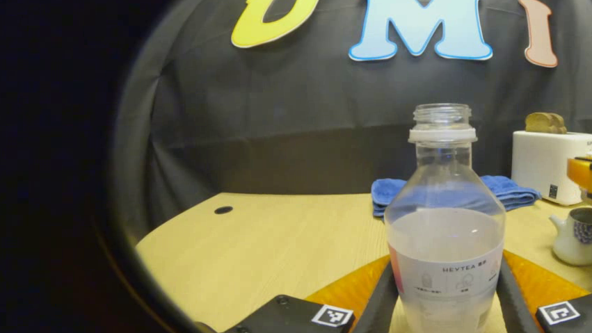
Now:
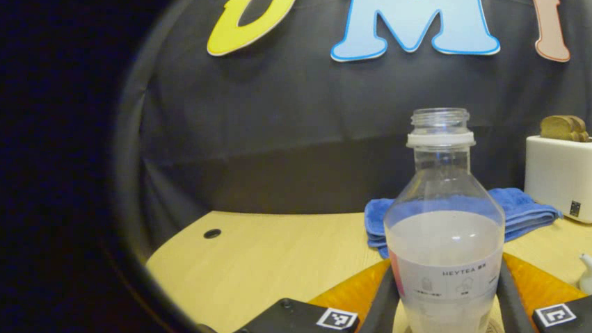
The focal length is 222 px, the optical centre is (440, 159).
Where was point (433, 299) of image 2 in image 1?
moved
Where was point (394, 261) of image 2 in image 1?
on the gripper
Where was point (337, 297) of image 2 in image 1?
on the gripper
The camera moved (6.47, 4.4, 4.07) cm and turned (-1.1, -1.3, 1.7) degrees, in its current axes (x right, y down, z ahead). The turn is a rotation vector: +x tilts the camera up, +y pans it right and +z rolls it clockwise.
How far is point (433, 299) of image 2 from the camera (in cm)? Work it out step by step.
Match in image 1: it moved, so can't triangulate
Estimated depth ≈ 9.0 cm
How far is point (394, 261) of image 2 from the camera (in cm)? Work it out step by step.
Match in image 1: it moves with the camera, so can't triangulate
Estimated depth ≈ 9.7 cm
